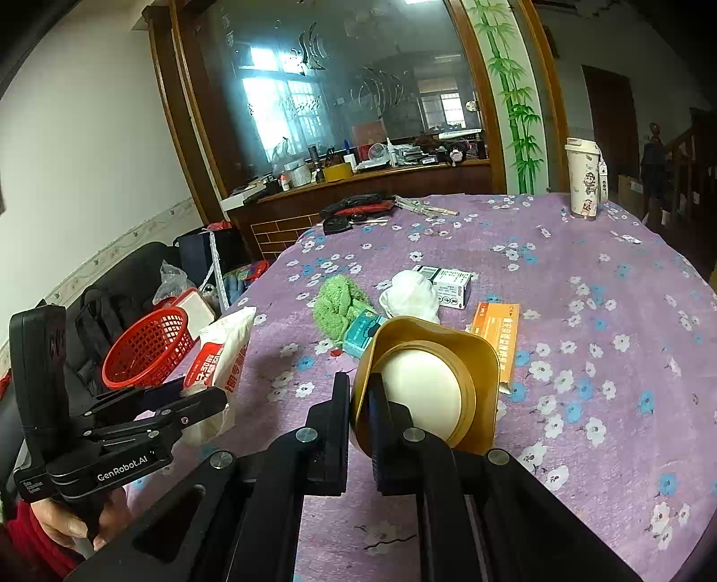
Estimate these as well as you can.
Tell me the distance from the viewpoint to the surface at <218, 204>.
Estimated at 55.6 in.

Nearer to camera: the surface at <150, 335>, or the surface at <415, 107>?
The surface at <150, 335> is closer.

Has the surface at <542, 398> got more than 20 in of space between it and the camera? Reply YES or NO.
NO.

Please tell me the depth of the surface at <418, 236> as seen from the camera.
Approximately 19.9 in.

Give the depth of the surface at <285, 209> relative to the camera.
It's 42.9 in away.

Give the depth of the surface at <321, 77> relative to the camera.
Estimated at 32.5 in.

